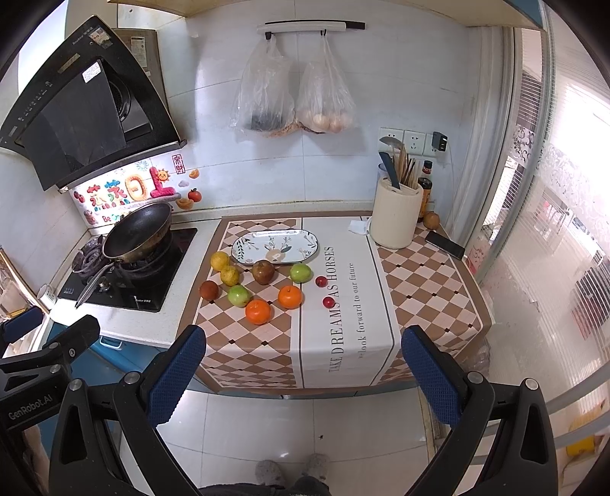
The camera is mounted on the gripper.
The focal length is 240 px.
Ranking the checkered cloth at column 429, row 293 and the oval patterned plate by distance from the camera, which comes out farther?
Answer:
oval patterned plate
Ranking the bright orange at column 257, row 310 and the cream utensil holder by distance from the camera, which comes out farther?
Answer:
cream utensil holder
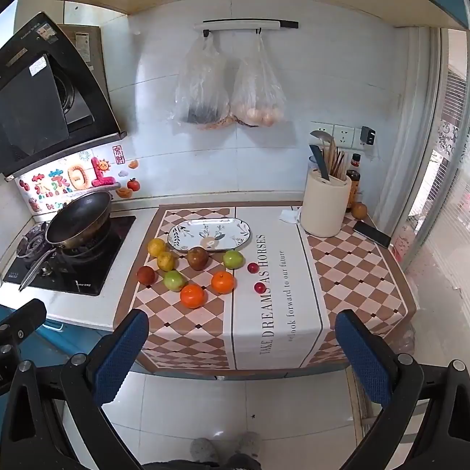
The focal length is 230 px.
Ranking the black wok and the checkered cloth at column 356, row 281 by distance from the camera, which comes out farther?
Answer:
black wok
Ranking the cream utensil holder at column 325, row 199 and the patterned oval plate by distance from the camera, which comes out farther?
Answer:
patterned oval plate
